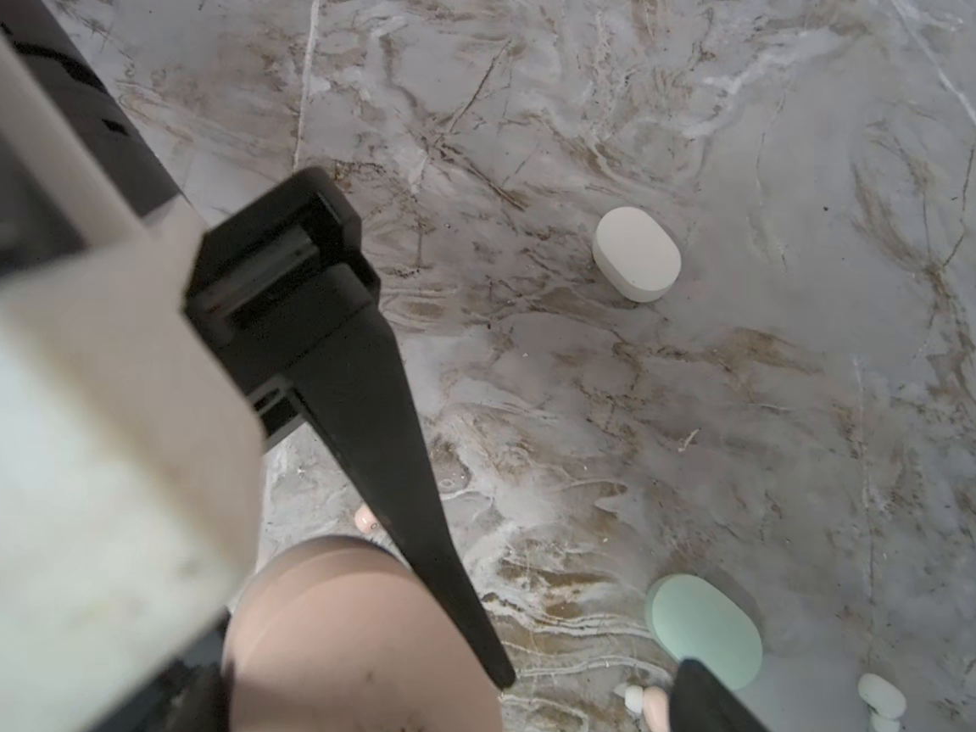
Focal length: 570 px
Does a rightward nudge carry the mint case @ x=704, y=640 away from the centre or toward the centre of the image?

away from the centre

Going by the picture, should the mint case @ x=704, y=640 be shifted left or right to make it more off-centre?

right

